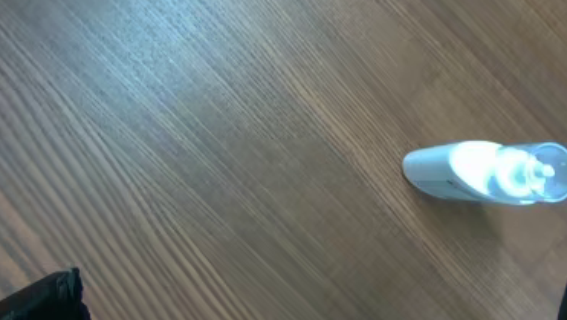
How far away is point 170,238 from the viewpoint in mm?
355

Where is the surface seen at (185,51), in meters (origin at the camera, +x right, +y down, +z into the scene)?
(-0.070, -0.079, 0.362)

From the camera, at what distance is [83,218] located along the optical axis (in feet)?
1.152

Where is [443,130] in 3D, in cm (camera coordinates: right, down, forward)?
(12.5, -2.3, 37.8)

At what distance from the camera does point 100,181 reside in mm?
353

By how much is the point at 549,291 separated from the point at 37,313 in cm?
39.2

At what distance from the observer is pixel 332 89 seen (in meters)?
0.371

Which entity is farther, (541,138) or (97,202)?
(541,138)

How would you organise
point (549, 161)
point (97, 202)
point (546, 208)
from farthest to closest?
1. point (546, 208)
2. point (97, 202)
3. point (549, 161)

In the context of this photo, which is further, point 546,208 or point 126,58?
point 546,208

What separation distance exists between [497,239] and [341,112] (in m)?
0.157

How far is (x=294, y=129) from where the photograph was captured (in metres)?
0.367

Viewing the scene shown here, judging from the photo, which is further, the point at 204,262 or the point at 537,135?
the point at 537,135

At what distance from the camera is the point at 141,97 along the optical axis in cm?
35.8

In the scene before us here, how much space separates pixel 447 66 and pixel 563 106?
0.106 meters

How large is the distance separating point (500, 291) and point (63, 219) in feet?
1.053

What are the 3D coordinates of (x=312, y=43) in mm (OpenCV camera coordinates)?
(22, -88, 372)

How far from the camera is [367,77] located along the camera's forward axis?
374mm

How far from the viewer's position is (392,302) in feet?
1.205

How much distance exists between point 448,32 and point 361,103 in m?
0.094

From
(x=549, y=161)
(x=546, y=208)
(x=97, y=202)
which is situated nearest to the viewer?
(x=549, y=161)

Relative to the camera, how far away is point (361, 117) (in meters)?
0.372

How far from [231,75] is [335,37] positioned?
0.277ft
